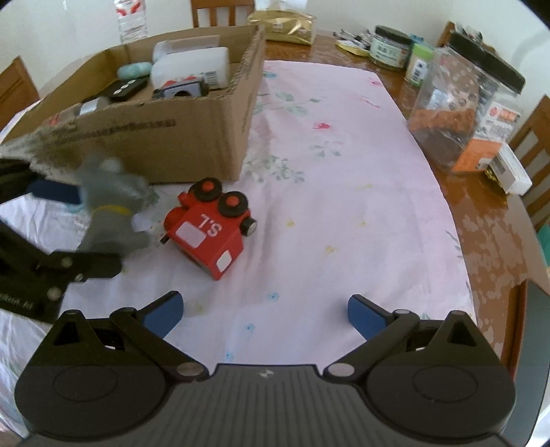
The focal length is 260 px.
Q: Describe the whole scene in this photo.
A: A wooden table is partly covered by a pale cloth with a faint floral pattern, and a small red toy with dark round parts sits on it near a brown box of assorted items. A black gripper reaches in from the left beside a blurry grey object, and a black game controller lies in the foreground. Several containers stand on the bare wood towards the back.
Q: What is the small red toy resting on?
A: A pale patterned cloth
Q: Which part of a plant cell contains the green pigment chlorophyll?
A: The chloroplast
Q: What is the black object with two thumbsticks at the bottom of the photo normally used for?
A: Playing video games
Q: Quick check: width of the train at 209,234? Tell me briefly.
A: Close to 5.3 cm.
